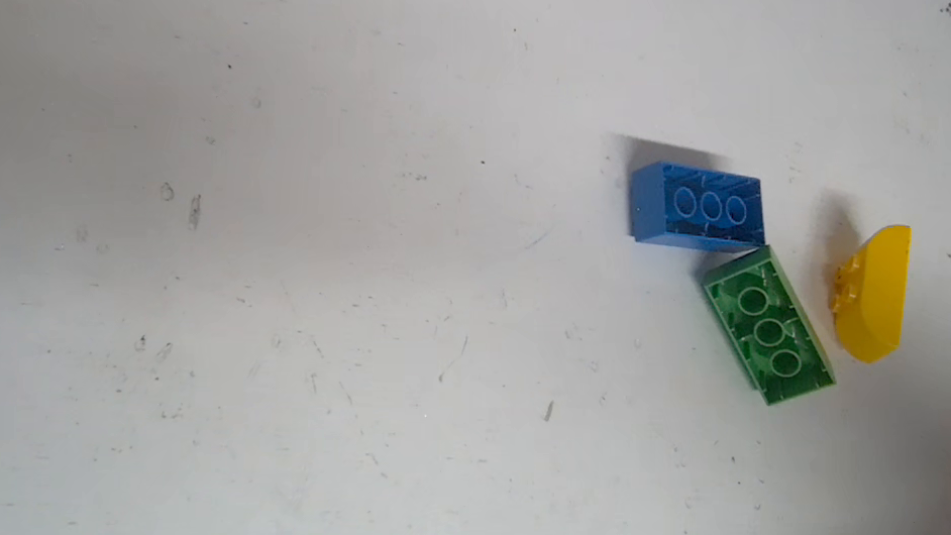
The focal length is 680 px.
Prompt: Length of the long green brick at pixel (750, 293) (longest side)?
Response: Judging from the image, the long green brick at pixel (750, 293) is about 0.069 meters long.

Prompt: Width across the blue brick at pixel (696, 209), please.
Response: For the blue brick at pixel (696, 209), the width is 0.036 meters.

